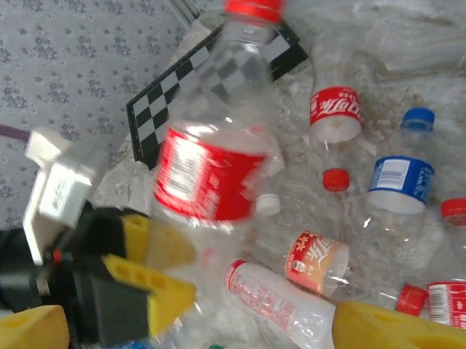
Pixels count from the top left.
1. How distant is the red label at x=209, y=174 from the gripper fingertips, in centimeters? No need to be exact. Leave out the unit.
10
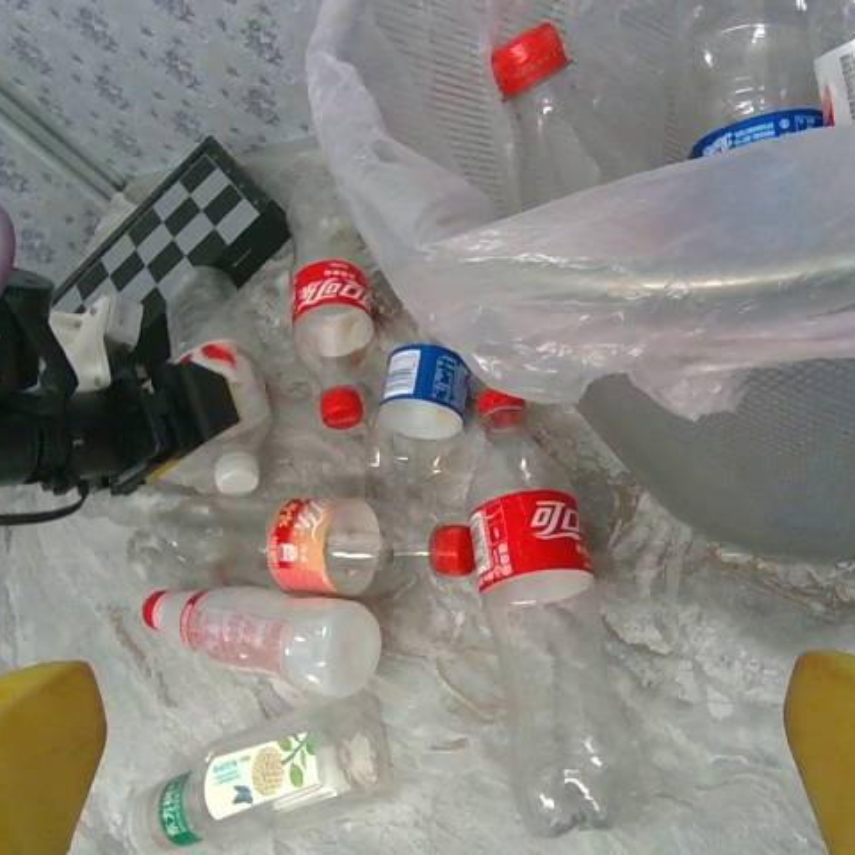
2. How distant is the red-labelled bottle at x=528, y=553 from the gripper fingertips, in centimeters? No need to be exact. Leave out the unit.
27
